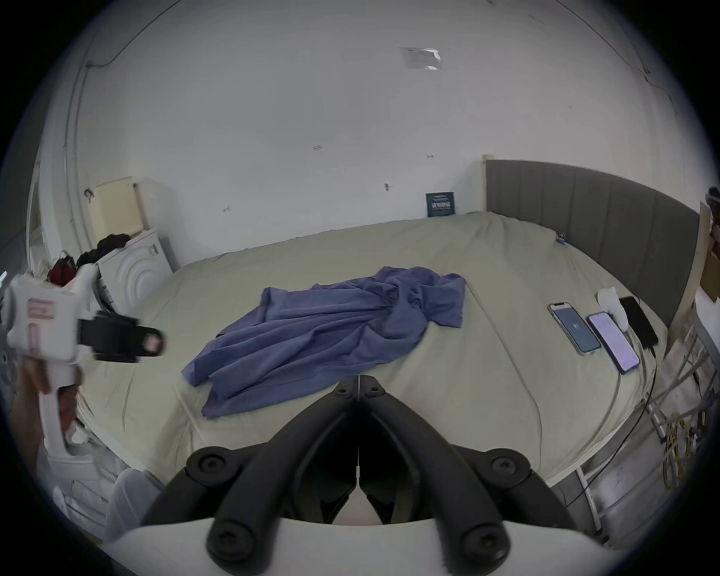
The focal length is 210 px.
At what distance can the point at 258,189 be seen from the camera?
1084 millimetres

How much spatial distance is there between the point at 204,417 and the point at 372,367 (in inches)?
12.02

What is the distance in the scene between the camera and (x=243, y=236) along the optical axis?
1218 mm

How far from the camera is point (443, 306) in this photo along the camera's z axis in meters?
0.388

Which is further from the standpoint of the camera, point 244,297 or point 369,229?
point 369,229

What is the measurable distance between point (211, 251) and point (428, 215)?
58.01 inches

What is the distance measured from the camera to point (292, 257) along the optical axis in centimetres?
83.1

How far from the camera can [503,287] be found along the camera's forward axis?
43.3 cm

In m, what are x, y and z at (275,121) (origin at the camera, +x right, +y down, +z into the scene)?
(-0.476, -0.936, 0.892)

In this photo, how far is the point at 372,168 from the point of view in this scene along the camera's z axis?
3.476 feet

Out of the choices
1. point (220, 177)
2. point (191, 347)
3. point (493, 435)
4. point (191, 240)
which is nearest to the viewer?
point (493, 435)

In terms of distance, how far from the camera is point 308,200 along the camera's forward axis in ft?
3.725

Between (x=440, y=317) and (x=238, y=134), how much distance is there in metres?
1.396

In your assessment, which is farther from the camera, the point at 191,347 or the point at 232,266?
the point at 232,266

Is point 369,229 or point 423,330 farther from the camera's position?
point 369,229

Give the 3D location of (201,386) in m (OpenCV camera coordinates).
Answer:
(-0.307, 0.189, 0.308)

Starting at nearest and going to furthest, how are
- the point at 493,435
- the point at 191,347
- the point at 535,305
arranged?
the point at 493,435 < the point at 535,305 < the point at 191,347

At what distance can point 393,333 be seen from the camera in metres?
0.360

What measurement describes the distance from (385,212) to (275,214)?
66.0cm

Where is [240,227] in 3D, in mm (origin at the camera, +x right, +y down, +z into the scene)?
(-762, -385, 1189)

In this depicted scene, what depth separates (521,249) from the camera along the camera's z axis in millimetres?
558

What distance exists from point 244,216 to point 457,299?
1.281 metres

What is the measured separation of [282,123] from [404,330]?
1240 mm
